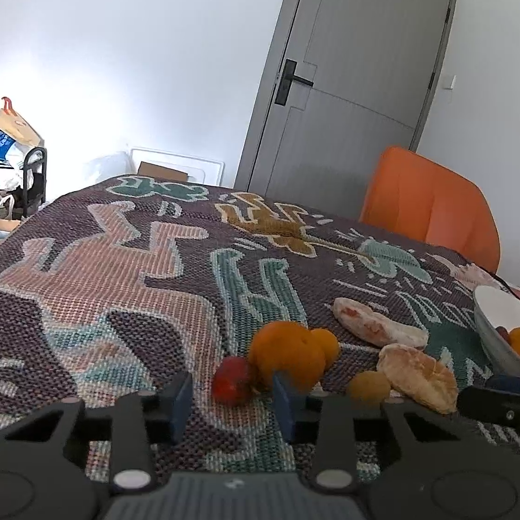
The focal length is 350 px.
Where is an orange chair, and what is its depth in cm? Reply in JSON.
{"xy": [430, 212], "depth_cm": 78.3}
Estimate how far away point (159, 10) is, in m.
1.154
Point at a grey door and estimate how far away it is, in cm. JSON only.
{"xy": [340, 94], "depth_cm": 140.5}
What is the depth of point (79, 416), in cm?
8.5
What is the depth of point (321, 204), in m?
1.711
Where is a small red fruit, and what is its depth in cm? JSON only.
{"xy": [232, 387], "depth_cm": 16.3}
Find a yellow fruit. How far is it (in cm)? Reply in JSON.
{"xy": [369, 386], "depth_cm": 18.0}
